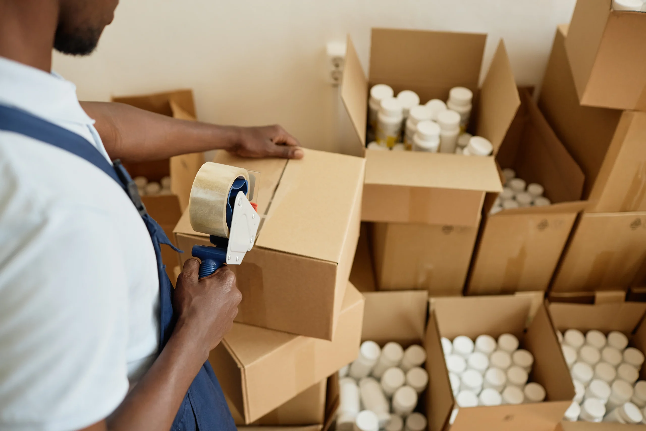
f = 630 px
What depth would a depth sensor at the camera report for the packing tape roll seen at (x=212, y=198) in feet?
approx. 3.1 feet
What's the distance from my viewpoint to the cardboard box seen at (x=532, y=227) in feet?
approx. 5.3 feet
What's the camera depth reading for the cardboard box flap seen at (x=433, y=171) in feet?
approx. 4.8 feet
